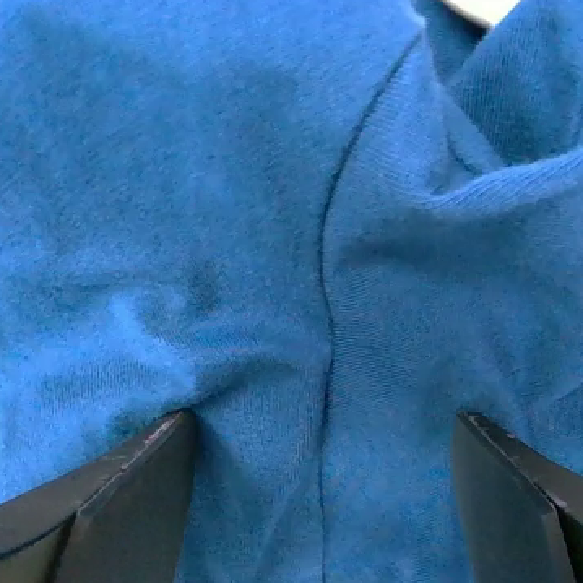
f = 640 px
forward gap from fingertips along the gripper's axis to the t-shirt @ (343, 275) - 0.9 cm
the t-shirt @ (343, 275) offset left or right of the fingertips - Right by 0.4 cm
